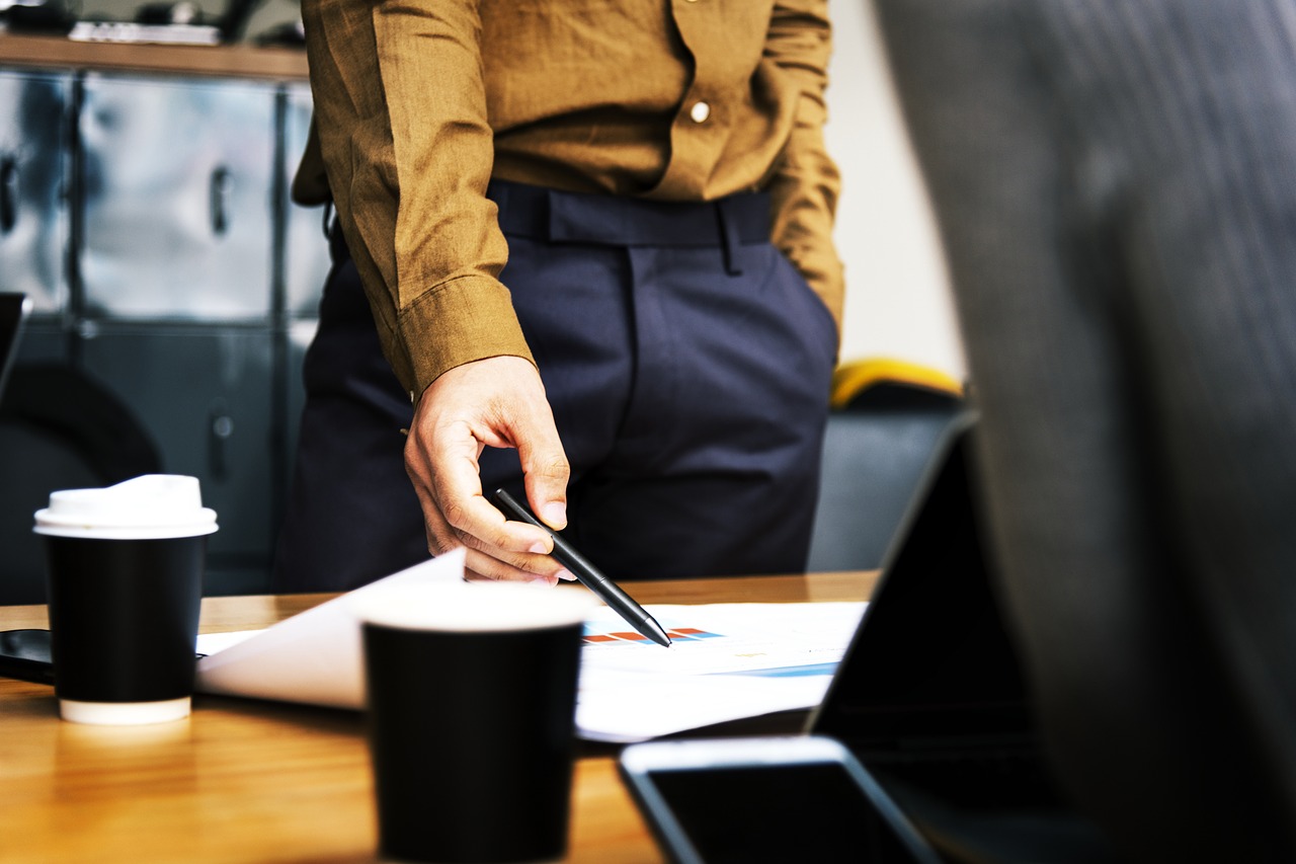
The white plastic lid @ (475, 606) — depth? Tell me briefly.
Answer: Somewhere near 72.1cm.
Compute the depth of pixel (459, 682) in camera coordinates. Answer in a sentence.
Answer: I'd estimate 71.3cm.
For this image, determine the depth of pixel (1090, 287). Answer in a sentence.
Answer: It's about 61.8cm away.
